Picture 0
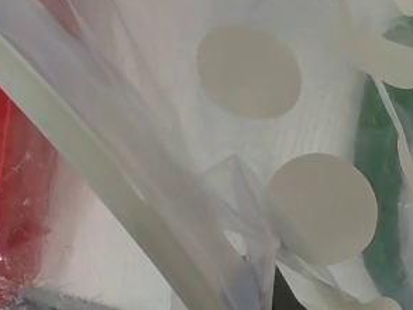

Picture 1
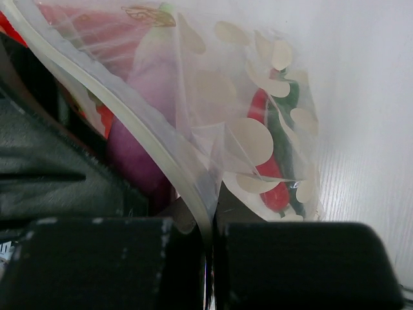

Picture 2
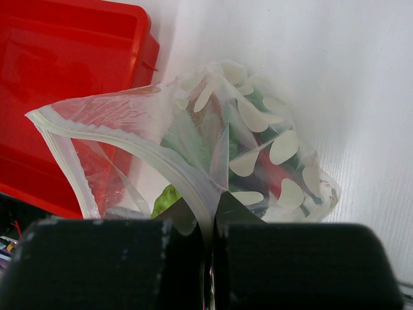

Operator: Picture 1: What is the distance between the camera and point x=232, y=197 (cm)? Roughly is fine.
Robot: The camera is 11 centimetres from point x=232, y=197.
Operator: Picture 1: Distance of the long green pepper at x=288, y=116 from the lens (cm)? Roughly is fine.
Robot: 36 centimetres, roughly.
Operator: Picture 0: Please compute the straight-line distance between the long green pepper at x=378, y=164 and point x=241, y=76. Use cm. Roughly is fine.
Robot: Somewhere around 9 centimetres.
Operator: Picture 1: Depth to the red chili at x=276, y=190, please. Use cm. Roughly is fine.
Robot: Its depth is about 34 centimetres.
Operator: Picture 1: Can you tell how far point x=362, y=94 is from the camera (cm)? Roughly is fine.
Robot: I'd estimate 35 centimetres.
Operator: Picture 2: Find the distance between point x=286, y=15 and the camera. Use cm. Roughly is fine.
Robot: Approximately 32 centimetres.
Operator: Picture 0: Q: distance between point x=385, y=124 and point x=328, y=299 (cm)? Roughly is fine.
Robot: About 11 centimetres.
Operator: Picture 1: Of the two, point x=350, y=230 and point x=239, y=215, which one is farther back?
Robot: Point x=239, y=215.
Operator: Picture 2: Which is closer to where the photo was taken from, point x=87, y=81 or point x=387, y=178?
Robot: Pretty sure it's point x=387, y=178.
